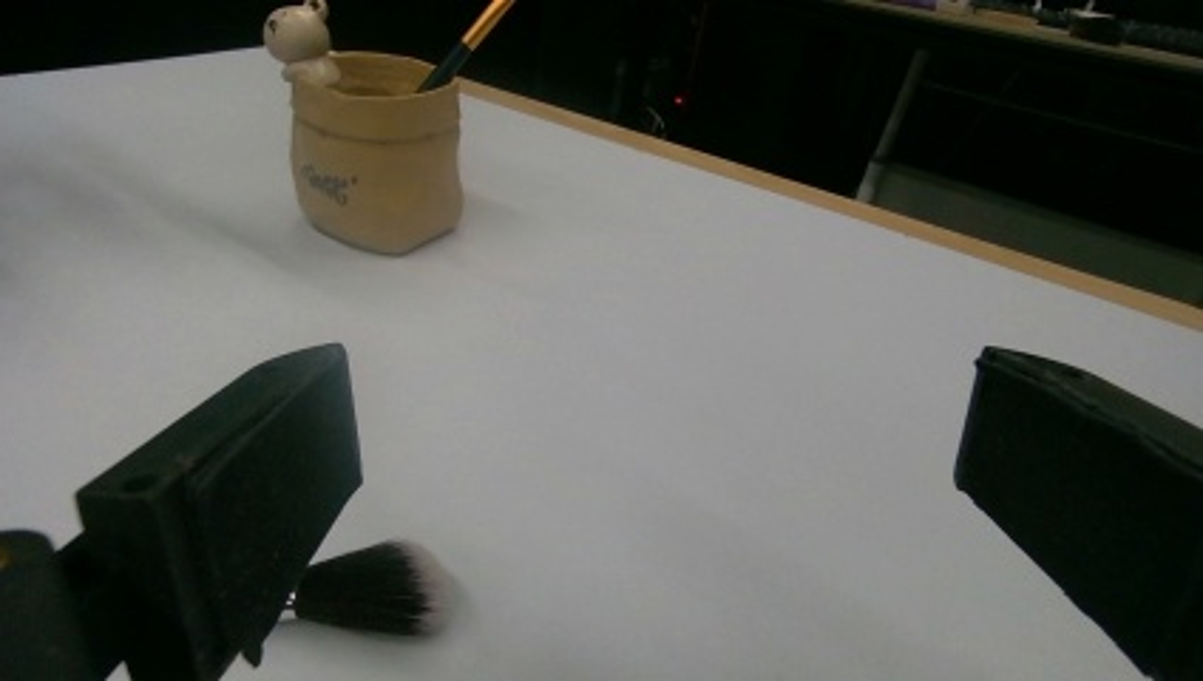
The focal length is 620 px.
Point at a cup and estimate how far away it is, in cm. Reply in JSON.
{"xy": [378, 148], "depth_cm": 27.2}
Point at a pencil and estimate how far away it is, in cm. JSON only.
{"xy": [469, 43], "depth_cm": 28.9}
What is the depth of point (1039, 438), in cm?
7.6
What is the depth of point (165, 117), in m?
0.42
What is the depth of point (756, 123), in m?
1.69
